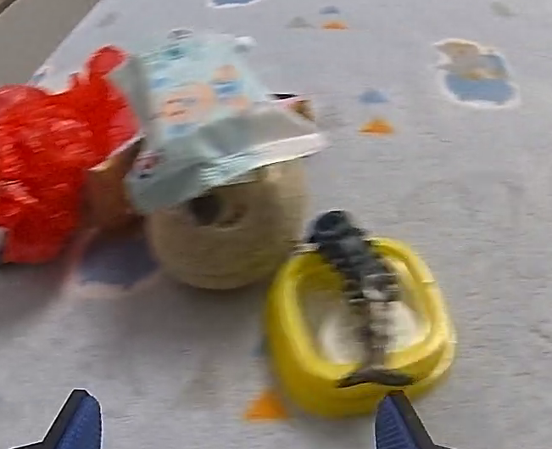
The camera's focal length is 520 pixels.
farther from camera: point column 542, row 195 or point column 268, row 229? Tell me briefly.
I think point column 542, row 195.
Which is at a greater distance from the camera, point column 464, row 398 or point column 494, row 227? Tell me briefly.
Point column 494, row 227, by depth.
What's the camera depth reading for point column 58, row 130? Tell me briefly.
Looks like 0.222 m.
